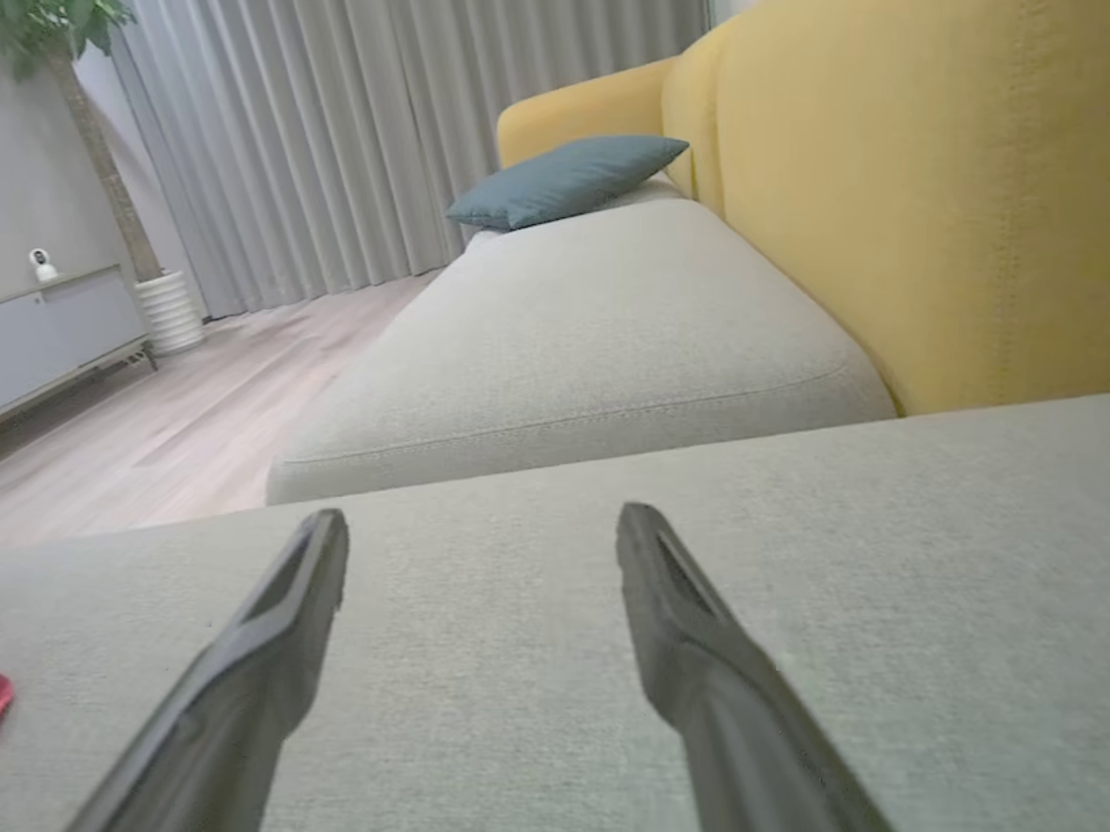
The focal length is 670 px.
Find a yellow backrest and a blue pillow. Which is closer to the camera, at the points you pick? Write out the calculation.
Yellow backrest: at (1023, 126), depth ~ 36.9 cm
Blue pillow: at (589, 171), depth ~ 154.1 cm
Comparison: 36.9 < 154.1
Answer: yellow backrest
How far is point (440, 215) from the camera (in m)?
3.595
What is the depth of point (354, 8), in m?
3.234
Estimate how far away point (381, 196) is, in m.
3.603
